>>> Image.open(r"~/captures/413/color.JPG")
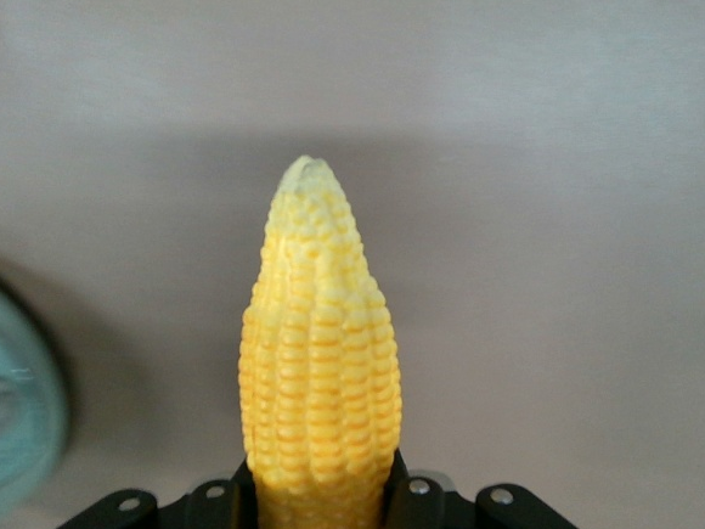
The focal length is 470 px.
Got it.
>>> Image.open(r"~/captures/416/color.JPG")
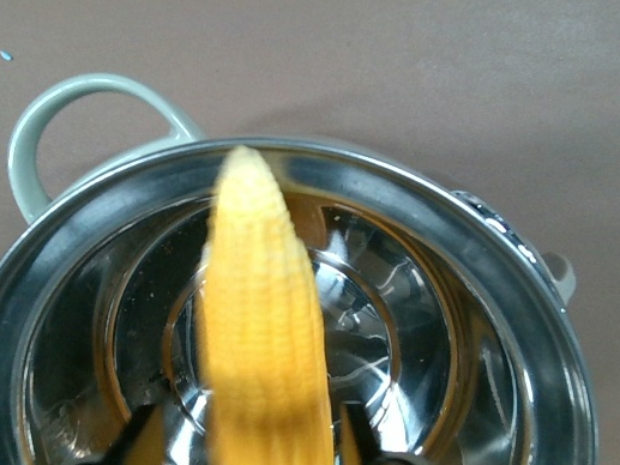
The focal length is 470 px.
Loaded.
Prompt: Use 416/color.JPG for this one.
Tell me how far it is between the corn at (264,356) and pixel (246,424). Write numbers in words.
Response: three centimetres

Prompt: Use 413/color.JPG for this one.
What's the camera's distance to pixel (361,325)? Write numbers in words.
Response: twelve centimetres

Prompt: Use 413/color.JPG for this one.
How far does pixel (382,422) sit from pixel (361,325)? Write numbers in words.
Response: three centimetres

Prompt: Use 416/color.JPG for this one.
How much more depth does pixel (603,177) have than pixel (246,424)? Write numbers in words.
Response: ten centimetres

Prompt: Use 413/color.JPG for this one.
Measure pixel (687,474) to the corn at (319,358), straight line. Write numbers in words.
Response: thirty-four centimetres

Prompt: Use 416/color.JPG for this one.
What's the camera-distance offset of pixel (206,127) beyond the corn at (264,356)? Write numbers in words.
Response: eleven centimetres

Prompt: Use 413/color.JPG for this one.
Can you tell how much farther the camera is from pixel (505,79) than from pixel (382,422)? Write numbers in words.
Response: fifteen centimetres

